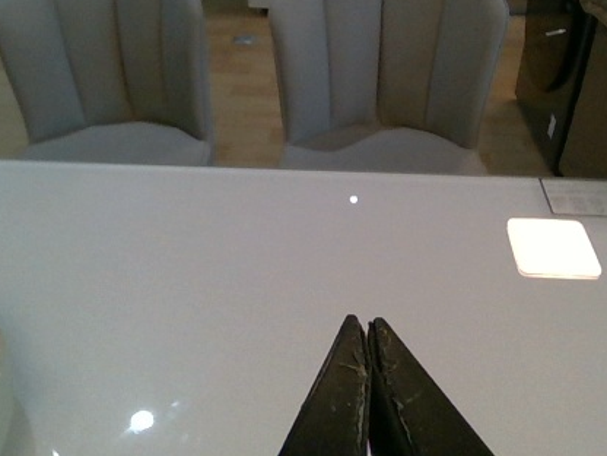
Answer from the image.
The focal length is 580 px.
Seen from the camera, pixel (499, 320) lies at a depth of 54.2 cm.
The range from the camera to pixel (385, 366) is 8.6 cm.
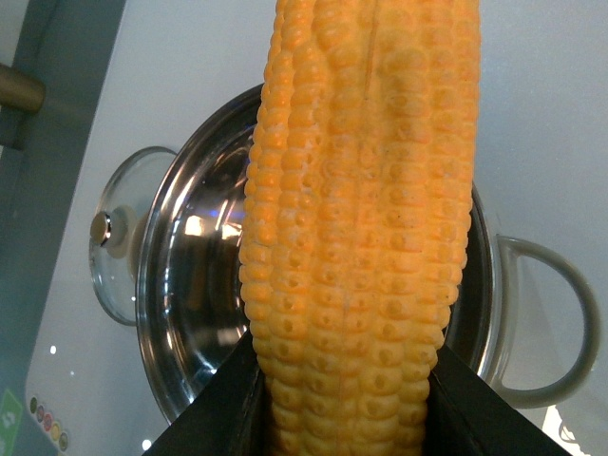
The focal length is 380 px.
Seen from the camera, pixel (541, 332) lies at a depth of 25.1 cm.
The range from the camera to pixel (248, 128) is 26.1 cm.
